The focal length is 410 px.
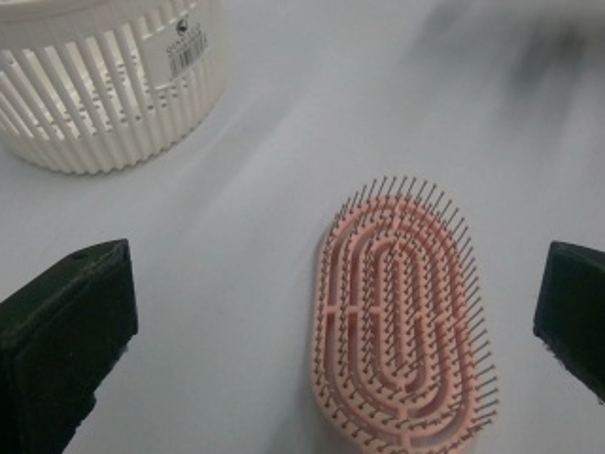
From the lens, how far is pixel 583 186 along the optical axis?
249 mm

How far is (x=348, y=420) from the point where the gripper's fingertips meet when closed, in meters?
0.078

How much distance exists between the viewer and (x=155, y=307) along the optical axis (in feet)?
0.637

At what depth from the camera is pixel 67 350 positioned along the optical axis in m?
0.066

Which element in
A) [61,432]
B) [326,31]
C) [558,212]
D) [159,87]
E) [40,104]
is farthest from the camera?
[326,31]

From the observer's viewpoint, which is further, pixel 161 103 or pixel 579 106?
pixel 579 106

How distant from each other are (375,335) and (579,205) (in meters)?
0.157

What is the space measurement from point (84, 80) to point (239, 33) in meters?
0.173

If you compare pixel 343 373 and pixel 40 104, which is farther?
pixel 40 104

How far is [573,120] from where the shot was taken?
28.3 centimetres

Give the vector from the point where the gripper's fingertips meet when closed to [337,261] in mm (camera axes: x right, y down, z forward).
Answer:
(9, 10, 90)

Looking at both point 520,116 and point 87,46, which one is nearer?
point 87,46

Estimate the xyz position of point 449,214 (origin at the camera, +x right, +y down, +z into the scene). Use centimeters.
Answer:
(8.3, -0.7, 23.3)

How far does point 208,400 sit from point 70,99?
0.488ft

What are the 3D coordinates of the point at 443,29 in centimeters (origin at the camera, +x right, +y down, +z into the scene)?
(11.7, -16.4, 34.0)

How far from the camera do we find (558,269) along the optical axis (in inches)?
3.21

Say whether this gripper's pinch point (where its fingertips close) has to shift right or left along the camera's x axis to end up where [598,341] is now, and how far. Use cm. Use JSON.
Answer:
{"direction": "right", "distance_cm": 4.5}

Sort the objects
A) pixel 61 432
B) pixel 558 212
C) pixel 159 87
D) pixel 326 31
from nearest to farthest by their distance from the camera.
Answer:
pixel 61 432, pixel 159 87, pixel 558 212, pixel 326 31

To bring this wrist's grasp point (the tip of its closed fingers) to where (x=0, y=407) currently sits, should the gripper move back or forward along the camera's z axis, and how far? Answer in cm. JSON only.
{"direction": "back", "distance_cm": 5.8}

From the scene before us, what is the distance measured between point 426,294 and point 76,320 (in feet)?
0.512

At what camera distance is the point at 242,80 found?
0.961 ft

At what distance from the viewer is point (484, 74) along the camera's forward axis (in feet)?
1.009

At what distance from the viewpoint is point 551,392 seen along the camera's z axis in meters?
0.180

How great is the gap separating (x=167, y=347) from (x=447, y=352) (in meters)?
0.123

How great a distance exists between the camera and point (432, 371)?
16.9 cm

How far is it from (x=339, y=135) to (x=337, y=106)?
0.027 meters

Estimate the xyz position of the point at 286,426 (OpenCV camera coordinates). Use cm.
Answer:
(-0.7, 8.2, 16.8)
